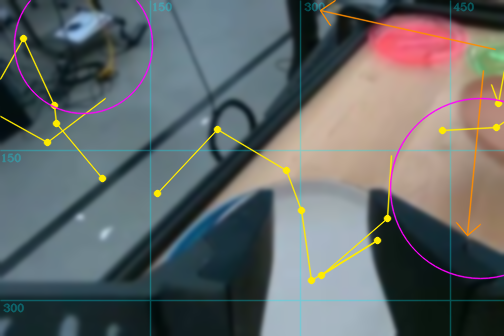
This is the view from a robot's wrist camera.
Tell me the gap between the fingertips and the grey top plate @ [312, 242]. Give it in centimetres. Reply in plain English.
Looks like 27.3 cm.

